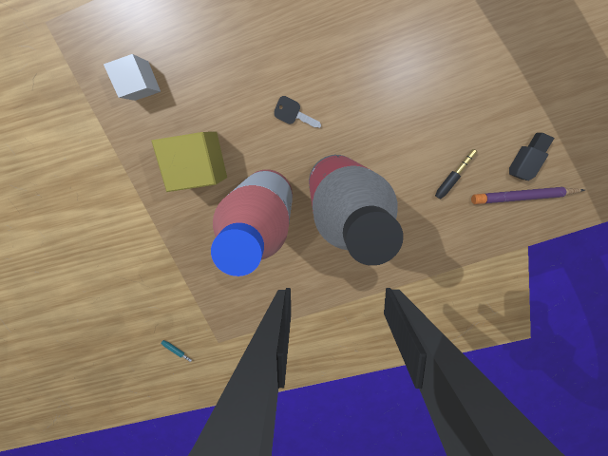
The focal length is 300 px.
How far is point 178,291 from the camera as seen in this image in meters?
0.38

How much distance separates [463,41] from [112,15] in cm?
34.0

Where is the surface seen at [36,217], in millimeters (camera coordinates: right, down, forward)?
(-311, -13, 345)

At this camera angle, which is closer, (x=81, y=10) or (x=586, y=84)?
(x=81, y=10)

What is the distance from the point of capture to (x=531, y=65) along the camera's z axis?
29.9 centimetres

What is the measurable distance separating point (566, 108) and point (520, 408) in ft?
5.42

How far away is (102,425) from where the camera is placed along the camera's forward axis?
17.53 inches

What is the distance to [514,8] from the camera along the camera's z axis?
0.931 feet

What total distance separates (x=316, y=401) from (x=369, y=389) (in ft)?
0.82

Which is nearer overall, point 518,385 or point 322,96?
point 322,96

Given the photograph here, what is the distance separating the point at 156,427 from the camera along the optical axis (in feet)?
4.67

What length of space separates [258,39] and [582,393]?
197.8 cm

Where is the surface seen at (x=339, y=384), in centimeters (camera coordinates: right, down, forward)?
(16.2, 71.2, 135.1)

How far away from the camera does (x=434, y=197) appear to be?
34.0 centimetres

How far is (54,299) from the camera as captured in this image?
1.242 ft

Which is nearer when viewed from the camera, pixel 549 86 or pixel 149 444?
pixel 549 86

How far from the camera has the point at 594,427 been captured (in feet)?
4.75

